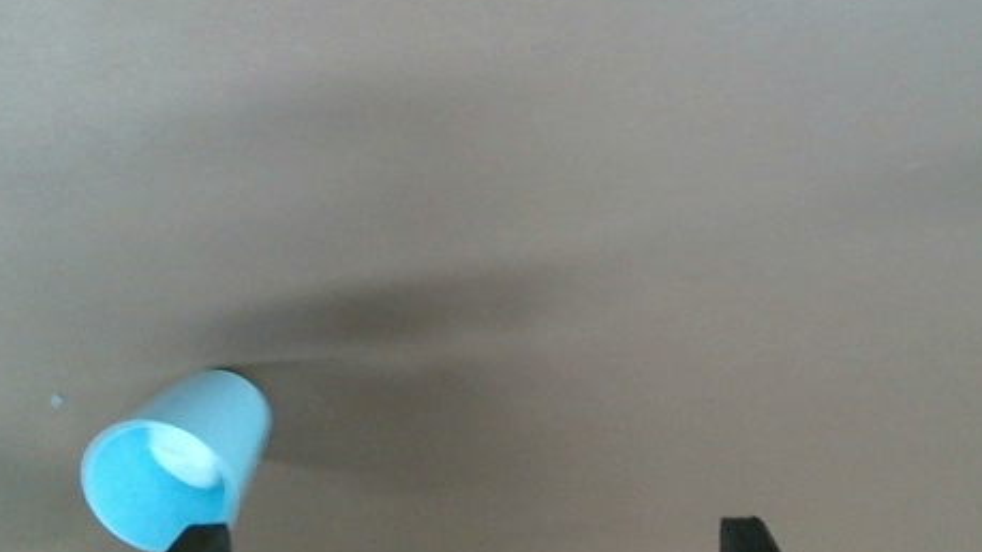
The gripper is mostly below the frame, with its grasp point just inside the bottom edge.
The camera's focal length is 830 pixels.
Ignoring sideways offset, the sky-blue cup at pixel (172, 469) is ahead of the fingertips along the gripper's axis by 285 mm.
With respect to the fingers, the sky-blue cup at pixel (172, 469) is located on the left.
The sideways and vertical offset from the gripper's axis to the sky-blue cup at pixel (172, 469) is 188 mm left and 108 mm down.
